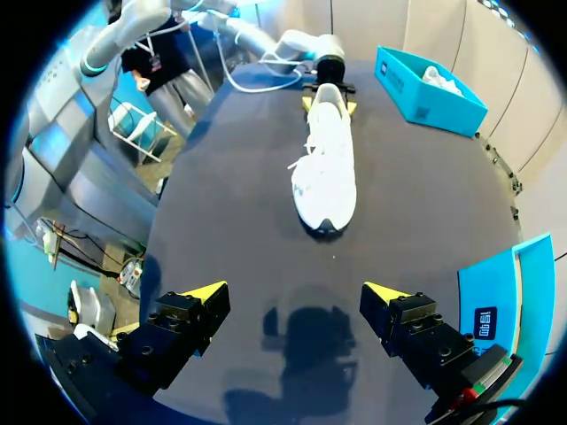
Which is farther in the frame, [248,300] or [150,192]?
[150,192]

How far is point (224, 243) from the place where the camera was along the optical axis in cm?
31.0

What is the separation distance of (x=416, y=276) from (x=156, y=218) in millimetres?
548

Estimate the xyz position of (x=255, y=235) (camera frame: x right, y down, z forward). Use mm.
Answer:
(-69, 31, 311)

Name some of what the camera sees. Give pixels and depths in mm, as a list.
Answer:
- light shoe (325, 168): 257 mm

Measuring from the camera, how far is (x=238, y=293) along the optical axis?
0.272 m

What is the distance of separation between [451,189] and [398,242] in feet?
0.693

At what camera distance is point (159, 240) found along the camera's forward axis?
12.76 inches

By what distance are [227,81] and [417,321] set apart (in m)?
0.921

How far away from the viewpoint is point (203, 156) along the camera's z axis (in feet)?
1.348

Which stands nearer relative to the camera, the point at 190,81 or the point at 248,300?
the point at 248,300

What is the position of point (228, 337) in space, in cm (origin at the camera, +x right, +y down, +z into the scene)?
(-11.0, 19.4, 24.1)

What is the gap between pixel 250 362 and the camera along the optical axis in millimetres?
222

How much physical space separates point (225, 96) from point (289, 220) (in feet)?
1.860

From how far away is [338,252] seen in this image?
28.6 centimetres

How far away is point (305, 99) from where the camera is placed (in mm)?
369

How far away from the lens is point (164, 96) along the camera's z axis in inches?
33.98

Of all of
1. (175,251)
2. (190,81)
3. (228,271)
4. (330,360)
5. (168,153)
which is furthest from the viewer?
(168,153)
